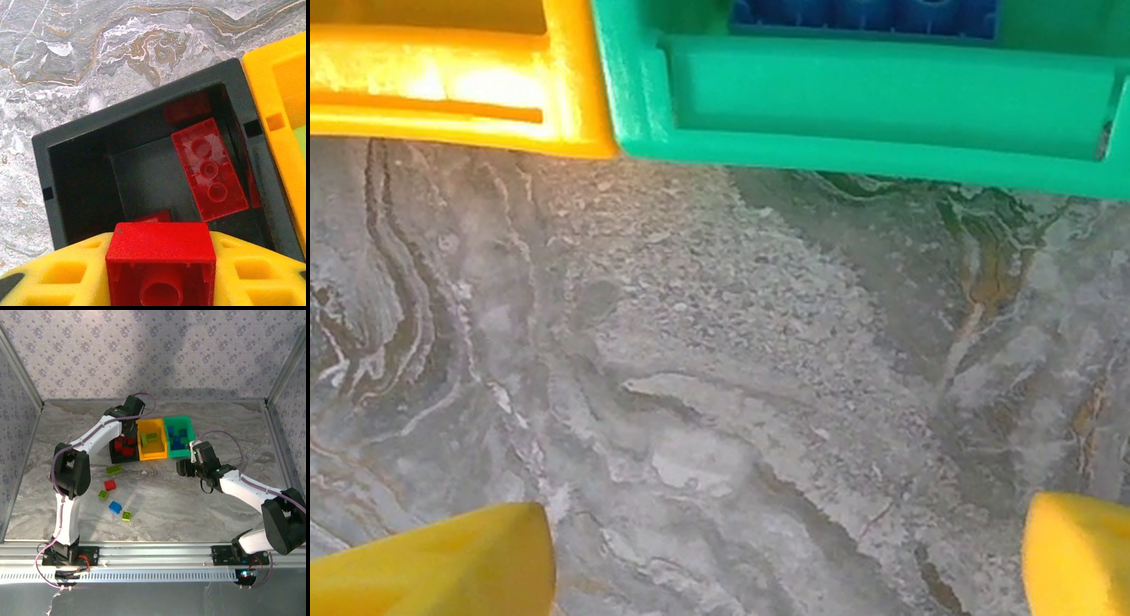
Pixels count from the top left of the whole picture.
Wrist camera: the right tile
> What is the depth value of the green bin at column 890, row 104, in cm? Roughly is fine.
15
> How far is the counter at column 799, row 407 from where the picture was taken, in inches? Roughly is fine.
7
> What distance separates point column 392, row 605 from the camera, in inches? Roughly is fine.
3
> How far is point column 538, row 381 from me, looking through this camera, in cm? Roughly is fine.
20
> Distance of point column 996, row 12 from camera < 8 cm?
nope
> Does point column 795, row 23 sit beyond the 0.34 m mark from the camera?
nope
